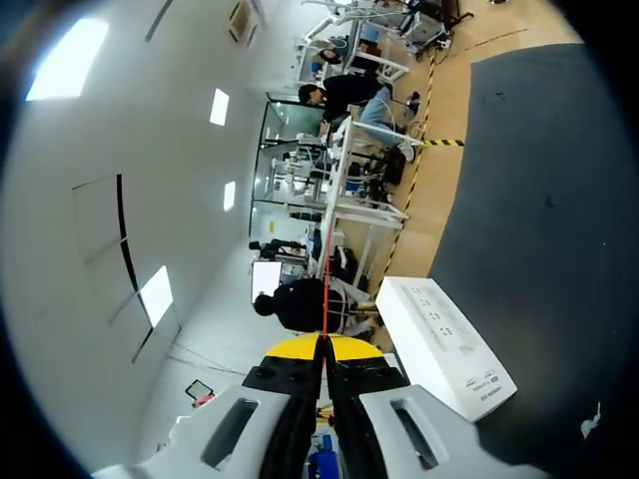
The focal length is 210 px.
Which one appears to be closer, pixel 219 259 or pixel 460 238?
pixel 460 238

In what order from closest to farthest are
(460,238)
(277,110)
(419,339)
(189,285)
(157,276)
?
(419,339), (460,238), (157,276), (189,285), (277,110)

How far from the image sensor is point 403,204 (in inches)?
78.57

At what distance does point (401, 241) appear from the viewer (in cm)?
196.6

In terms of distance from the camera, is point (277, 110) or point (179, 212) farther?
point (277, 110)

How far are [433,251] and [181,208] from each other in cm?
307.0

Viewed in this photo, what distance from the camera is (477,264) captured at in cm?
26.4

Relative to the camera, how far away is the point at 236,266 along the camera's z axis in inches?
181.40

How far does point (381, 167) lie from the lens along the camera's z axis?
253.9 centimetres

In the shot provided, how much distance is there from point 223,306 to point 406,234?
3215mm

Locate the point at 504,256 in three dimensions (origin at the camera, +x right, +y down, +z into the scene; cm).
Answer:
(24.9, 1.8, 21.2)

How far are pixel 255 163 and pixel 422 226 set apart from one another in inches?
216.12

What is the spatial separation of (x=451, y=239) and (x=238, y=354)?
305.1 centimetres

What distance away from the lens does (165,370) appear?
5.956 ft

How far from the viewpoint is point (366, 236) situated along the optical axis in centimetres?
303.5

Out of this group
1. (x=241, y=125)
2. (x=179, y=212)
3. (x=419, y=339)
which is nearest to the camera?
(x=419, y=339)

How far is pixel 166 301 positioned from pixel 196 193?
170.9 cm

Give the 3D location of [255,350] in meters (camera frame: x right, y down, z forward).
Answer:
(-1.008, 1.540, 2.650)

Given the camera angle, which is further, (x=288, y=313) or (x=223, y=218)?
(x=223, y=218)

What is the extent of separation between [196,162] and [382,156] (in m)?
2.708

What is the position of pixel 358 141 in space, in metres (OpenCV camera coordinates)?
(0.585, -1.771, 3.283)

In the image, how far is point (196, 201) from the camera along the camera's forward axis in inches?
112.49

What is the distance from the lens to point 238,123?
11.986 feet
